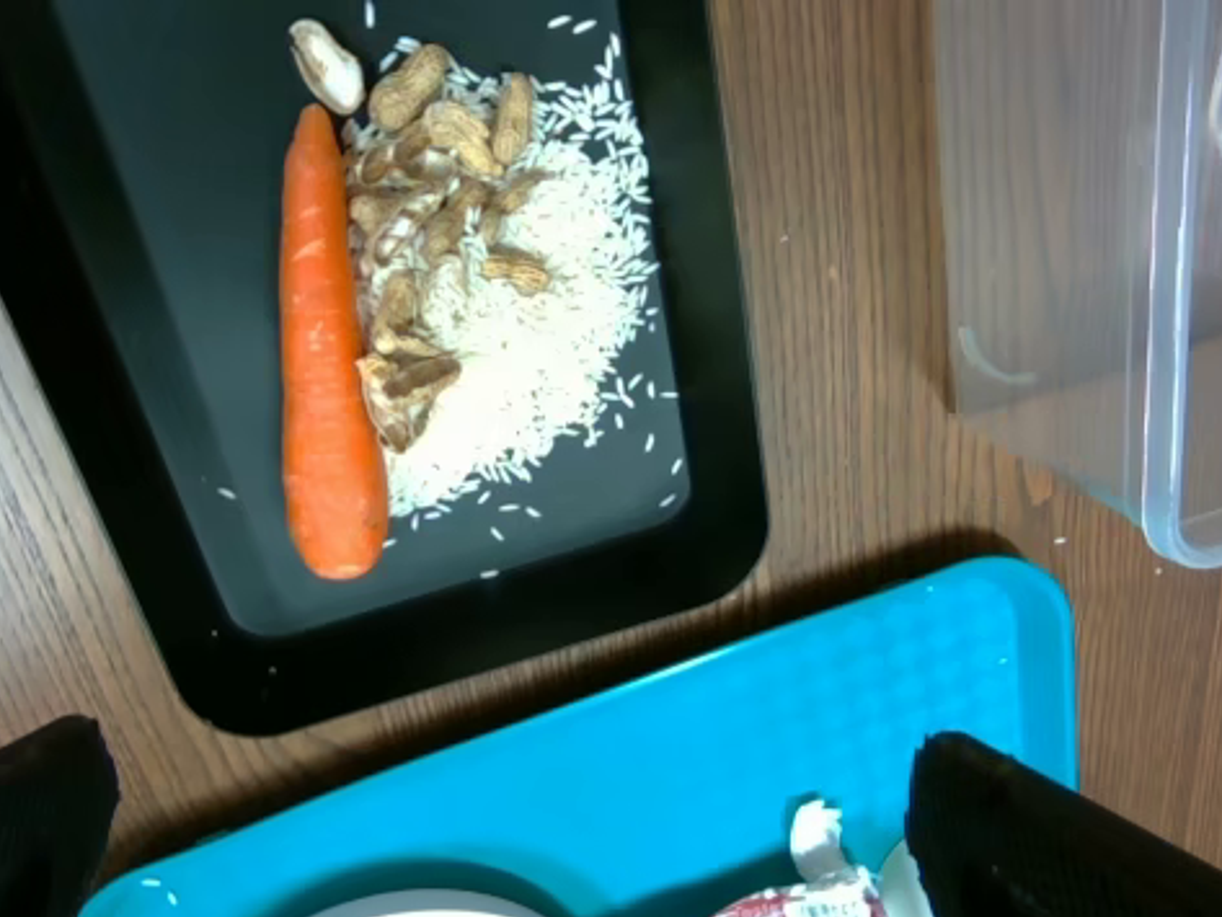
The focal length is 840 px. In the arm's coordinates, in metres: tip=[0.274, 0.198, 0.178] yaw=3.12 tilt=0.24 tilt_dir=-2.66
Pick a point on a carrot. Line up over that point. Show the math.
Carrot: at (331, 443)
Going straight down, the gripper lands at: (397, 407)
Error right in the picture ≈ -0.019 m
Error up in the picture ≈ -0.010 m
Picture right, in the arm's axes = (cos(yaw), sin(yaw)) = (cos(3.12), sin(3.12)) = (-1.000, 0.022)
Picture up, in the arm's axes = (-sin(yaw), cos(yaw)) = (-0.022, -1.000)
Move = error right × picture right + error up × picture up = -0.019 × (-1.000, 0.022) + (-0.010) × (-0.022, -1.000) = (0.019, 0.010) m
Goal = tip + move = (0.274, 0.198) + (0.019, 0.010) = (0.293, 0.208) m
Length of the move = √(0.019² + 0.010²) = 0.021 m
Lined up to begin with (within 0.02 m)? 0.021 ≥ 0.02, so no
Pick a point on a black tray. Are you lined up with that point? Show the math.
Black tray: at (107, 107)
Going straight down, the gripper lands at: (397, 407)
Error right in the picture ≈ -0.073 m
Error up in the picture ≈ 0.079 m
Picture right, in the arm's axes = (cos(yaw), sin(yaw)) = (cos(3.12), sin(3.12)) = (-1.000, 0.022)
Picture up, in the arm's axes = (-sin(yaw), cos(yaw)) = (-0.022, -1.000)
Move = error right × picture right + error up × picture up = -0.073 × (-1.000, 0.022) + 0.079 × (-0.022, -1.000) = (0.071, -0.081) m
Goal = tip + move = (0.274, 0.198) + (0.071, -0.081) = (0.345, 0.117) m
Length of the move = √(0.071² + (-0.081)²) = 0.108 m
Lined up (within 0.02 m)? 0.108 ≥ 0.02, so no
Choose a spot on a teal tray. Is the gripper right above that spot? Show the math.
Teal tray: at (600, 814)
Going straight down, the gripper lands at: (397, 407)
Error right in the picture ≈ 0.078 m
Error up in the picture ≈ -0.186 m
Picture right, in the arm's axes = (cos(yaw), sin(yaw)) = (cos(3.12), sin(3.12)) = (-1.000, 0.022)
Picture up, in the arm's axes = (-sin(yaw), cos(yaw)) = (-0.022, -1.000)
Move = error right × picture right + error up × picture up = 0.078 × (-1.000, 0.022) + (-0.186) × (-0.022, -1.000) = (-0.074, 0.188) m
Goal = tip + move = (0.274, 0.198) + (-0.074, 0.188) = (0.200, 0.386) m
Length of the move = √((-0.074)² + 0.188²) = 0.202 m
Lined up (within 0.02 m)? 0.202 ≥ 0.02, so no
